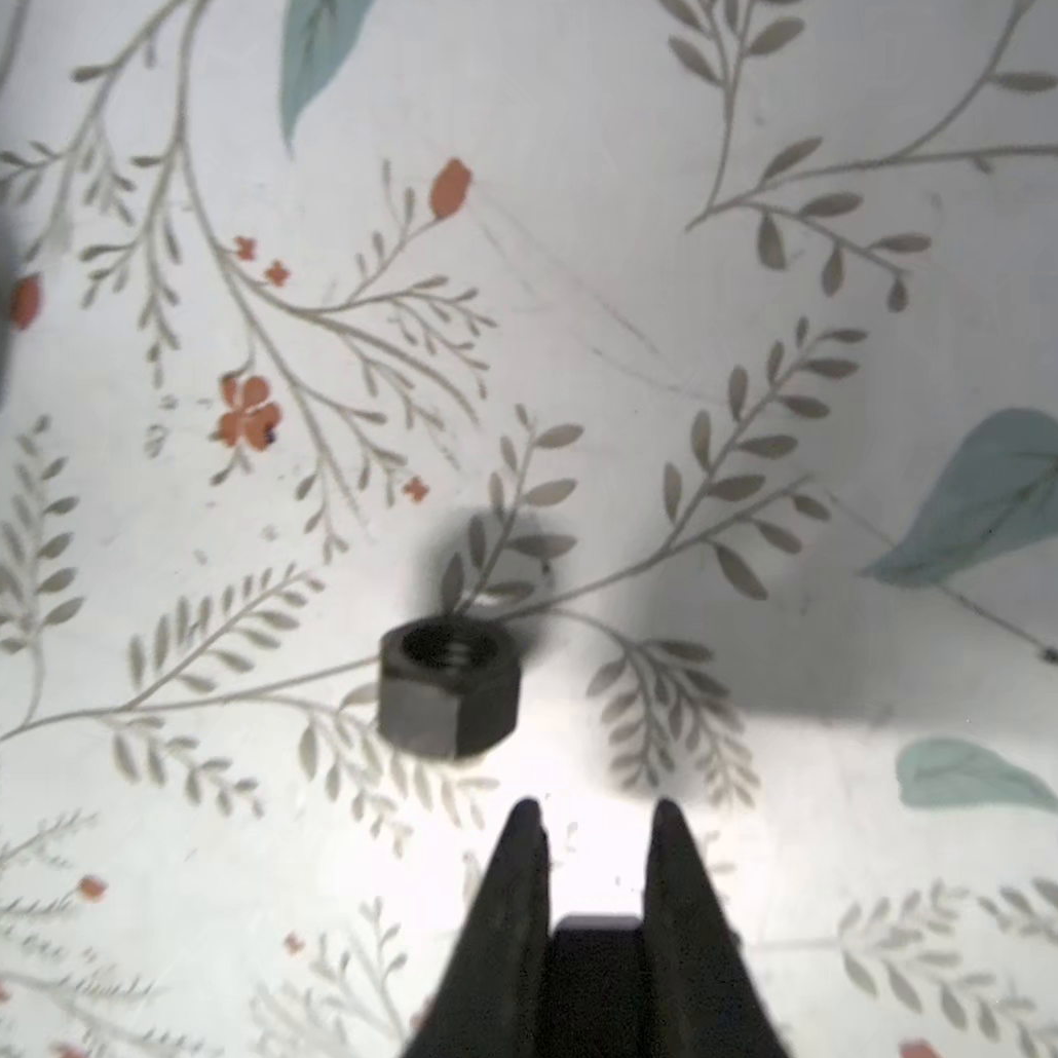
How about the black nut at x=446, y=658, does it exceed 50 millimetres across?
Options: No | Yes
No
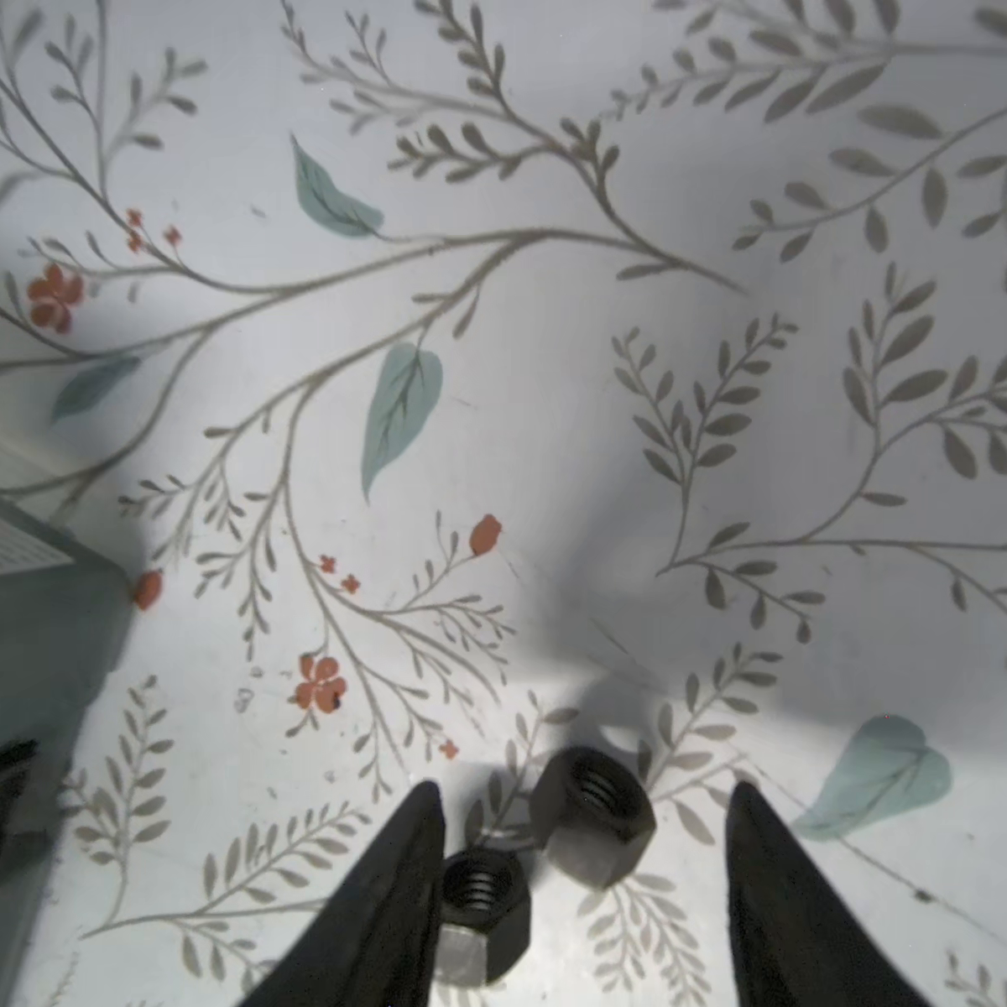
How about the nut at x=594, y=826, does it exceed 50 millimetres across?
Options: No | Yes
No
